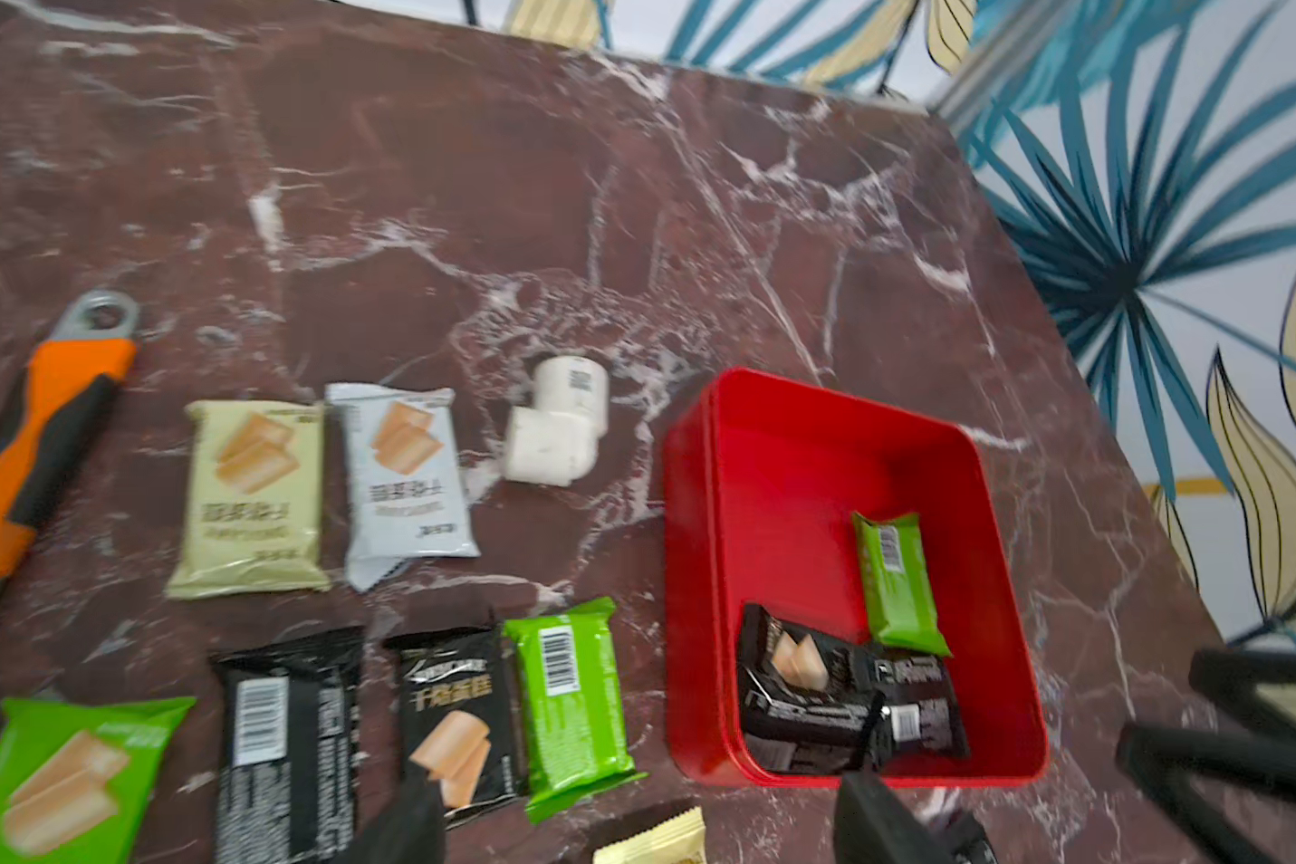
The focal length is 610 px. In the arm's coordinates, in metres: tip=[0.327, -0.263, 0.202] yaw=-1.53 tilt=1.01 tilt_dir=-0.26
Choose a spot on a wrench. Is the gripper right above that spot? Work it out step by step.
Wrench: at (29, 443)
Spot straight below the gripper: (444, 795)
Offset right in the picture ≈ -0.167 m
Offset up in the picture ≈ 0.110 m
Picture right, in the arm's axes = (cos(yaw), sin(yaw)) = (cos(-1.53), sin(-1.53)) = (0.041, -0.999)
Picture up, in the arm's axes = (-sin(yaw), cos(yaw)) = (0.999, 0.041)
Move = offset right × picture right + offset up × picture up = -0.167 × (0.041, -0.999) + 0.110 × (0.999, 0.041) = (0.103, 0.171) m
New position = tip + move = (0.327, -0.263) + (0.103, 0.171) = (0.430, -0.092) m
Length of the move = √(0.103² + 0.171²) = 0.200 m
Lined up (within 0.02 m)? 0.200 ≥ 0.02, so no
